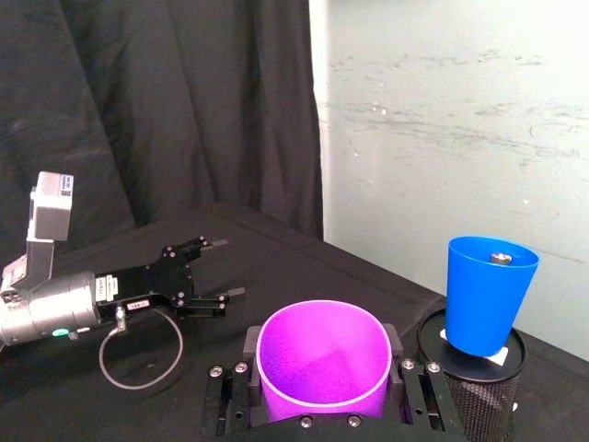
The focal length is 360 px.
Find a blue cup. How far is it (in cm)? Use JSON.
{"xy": [488, 283], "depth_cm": 25.8}
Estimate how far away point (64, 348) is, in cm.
48.0
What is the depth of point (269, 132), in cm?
92.1
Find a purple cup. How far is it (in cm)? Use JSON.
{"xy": [324, 359], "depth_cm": 17.2}
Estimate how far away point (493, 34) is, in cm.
60.6
